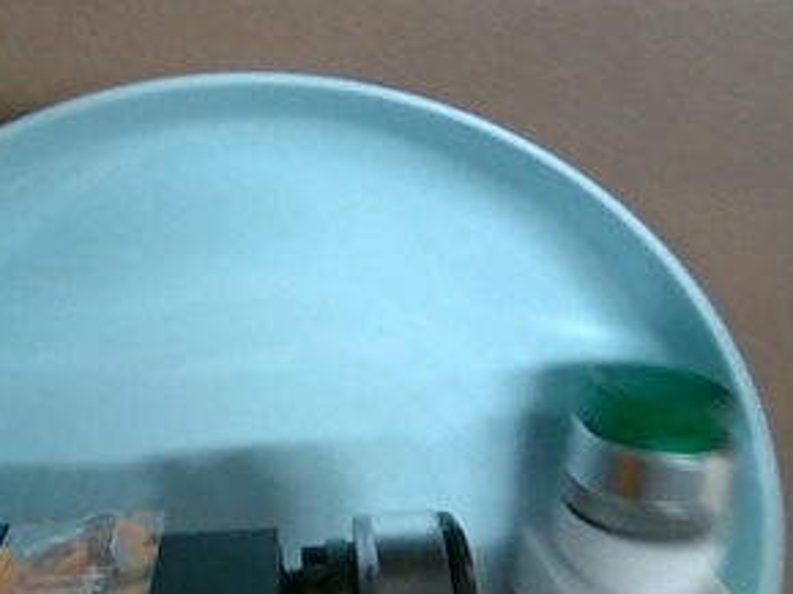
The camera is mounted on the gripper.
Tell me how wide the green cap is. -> The physical width of the green cap comes out to 23 mm.
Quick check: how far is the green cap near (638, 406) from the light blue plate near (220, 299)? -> As the crow flies, the green cap near (638, 406) to the light blue plate near (220, 299) is 72 mm.
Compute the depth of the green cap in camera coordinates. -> Seen from the camera, the green cap lies at a depth of 173 mm.
